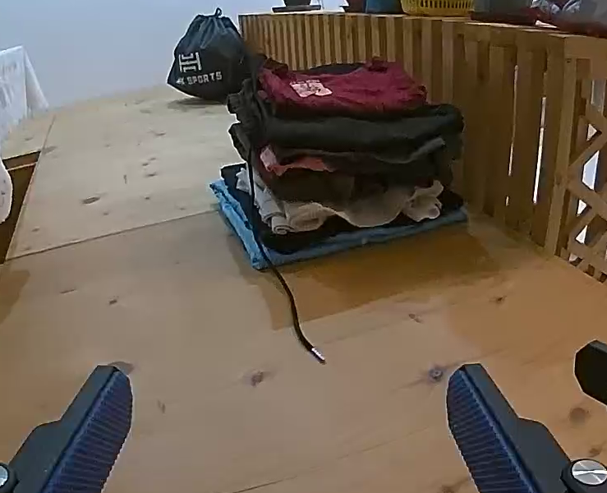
Q1. What depth does the camera see pixel x=601, y=278 at? Answer in inches. Reply in plain English.
A1. Maybe 27.8in.

Q2. Say whether pixel x=446, y=108 sits closer to the lens than pixel x=400, y=390 does. True or false?
A2. False

Q3. Determine whether pixel x=548, y=117 or pixel x=39, y=455 is closer to the camera. Reply in plain English.
A3. Pixel x=39, y=455, I think.

Q4. dist pixel x=39, y=455 to pixel x=548, y=117? Answer in inches. Reply in plain English.
A4. Best guess: 23.4in.

Q5. i need the depth for pixel x=52, y=237
Answer in inches. Reply in plain English.
A5. Depth: 27.6in.

